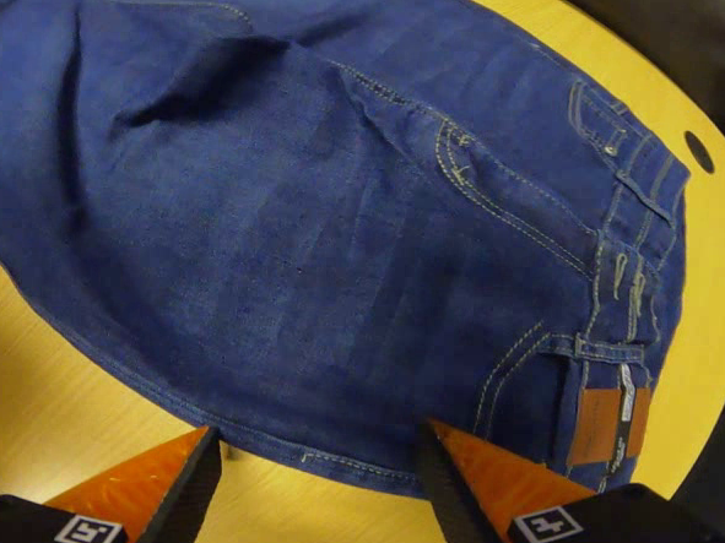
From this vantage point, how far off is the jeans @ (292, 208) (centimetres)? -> Roughly 16.3cm from the viewpoint.
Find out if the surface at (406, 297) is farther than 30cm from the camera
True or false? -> false
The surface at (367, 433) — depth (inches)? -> Looks like 5.7in.
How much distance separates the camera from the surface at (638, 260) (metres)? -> Looks like 0.191m.
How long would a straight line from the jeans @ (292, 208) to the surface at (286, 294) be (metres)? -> About 0.041m.
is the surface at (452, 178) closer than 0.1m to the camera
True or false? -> false
